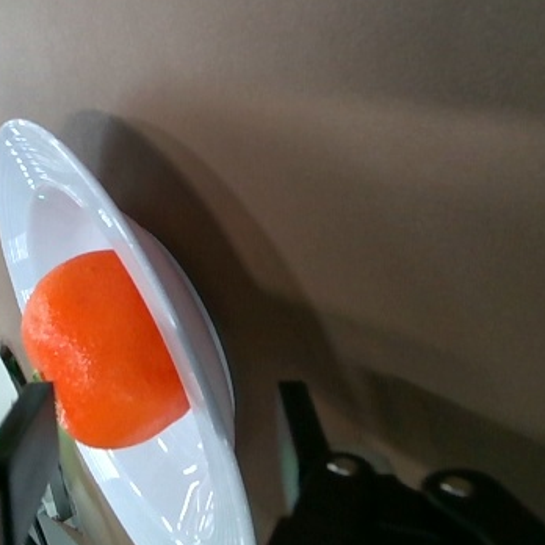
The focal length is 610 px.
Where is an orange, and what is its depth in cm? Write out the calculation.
Pixel: (93, 339)
Edges: (58, 267), (139, 442)
Size in pixels = sqrt((139 - 58)**2 + (442 - 267)**2) = 193 px
Physical size ~ 6.8 cm
Depth = focal length * physical size / size in pixels = 610 * 6.8 / 193 = 21.5 cm
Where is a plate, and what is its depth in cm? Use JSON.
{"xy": [173, 487], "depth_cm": 27.7}
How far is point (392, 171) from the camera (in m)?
0.13
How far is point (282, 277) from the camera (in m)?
0.18
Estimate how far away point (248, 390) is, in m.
0.22
